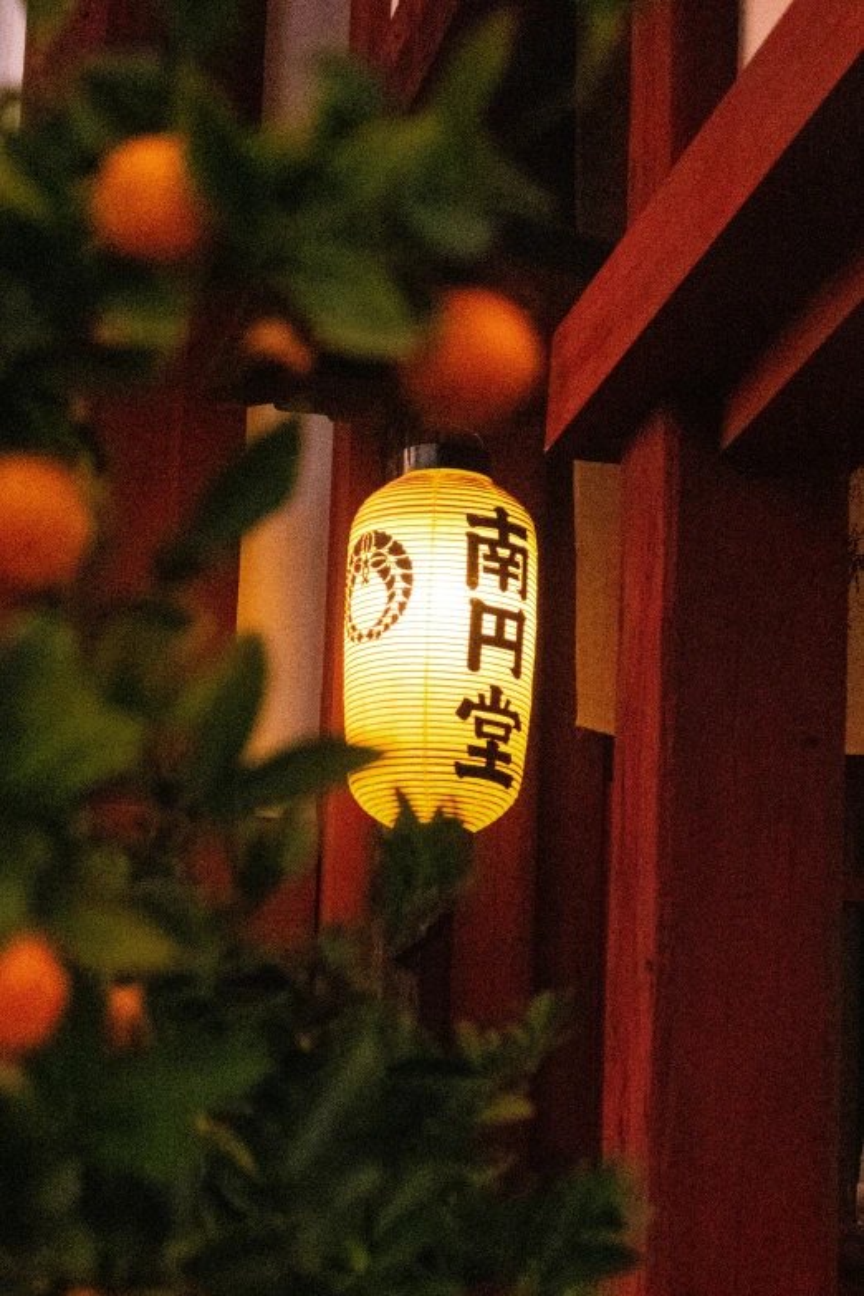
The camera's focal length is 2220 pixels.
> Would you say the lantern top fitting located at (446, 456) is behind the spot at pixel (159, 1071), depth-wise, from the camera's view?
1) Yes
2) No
1)
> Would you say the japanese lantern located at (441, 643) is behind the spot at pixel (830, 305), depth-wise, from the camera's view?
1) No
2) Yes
2)
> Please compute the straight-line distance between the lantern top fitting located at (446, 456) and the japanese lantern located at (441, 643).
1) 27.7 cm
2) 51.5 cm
1)
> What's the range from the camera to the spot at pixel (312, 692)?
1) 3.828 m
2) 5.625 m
1)
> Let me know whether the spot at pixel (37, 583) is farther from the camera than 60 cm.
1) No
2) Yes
2)
